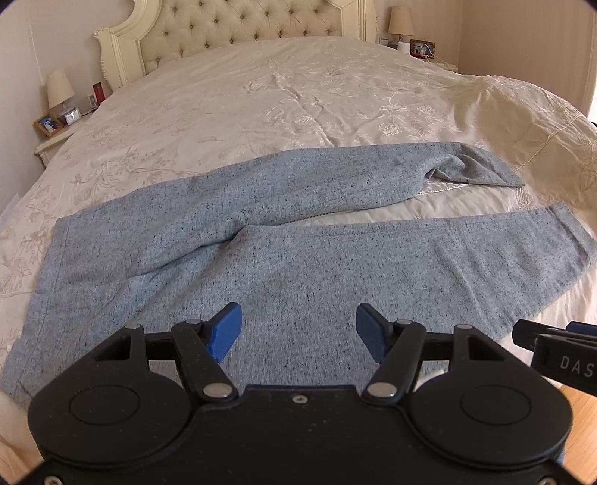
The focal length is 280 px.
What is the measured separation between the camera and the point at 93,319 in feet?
0.783

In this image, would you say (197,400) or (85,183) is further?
(85,183)

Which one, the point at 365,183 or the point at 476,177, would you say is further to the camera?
the point at 476,177

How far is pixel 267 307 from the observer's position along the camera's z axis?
0.863ft

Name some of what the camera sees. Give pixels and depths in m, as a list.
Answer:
- tufted headboard [243,26]: 1.337 m
- cream embroidered bedspread [298,93]: 0.739 m

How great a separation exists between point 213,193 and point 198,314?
17.4 cm

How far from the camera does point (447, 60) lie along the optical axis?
5.892ft

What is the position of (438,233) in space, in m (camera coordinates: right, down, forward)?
(0.174, -0.012, 0.321)

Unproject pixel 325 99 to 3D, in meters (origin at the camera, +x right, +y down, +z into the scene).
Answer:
(0.067, -0.385, 0.674)

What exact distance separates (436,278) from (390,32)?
2.132 m

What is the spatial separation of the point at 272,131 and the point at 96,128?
0.783 meters

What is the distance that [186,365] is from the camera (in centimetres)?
6.8

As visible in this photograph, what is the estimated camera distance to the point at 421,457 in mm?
38

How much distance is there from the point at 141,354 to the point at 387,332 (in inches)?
3.36

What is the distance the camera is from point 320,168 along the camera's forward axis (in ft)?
1.399

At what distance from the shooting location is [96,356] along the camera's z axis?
6.4 cm

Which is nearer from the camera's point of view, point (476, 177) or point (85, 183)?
point (476, 177)

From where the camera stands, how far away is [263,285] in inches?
11.13
